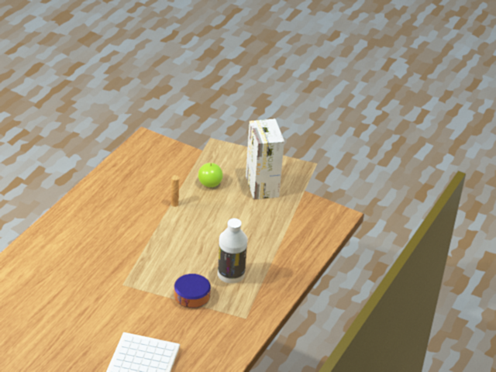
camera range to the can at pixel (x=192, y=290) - 2.64 m.
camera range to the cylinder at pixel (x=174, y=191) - 2.89 m.
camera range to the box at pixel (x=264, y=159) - 2.88 m.
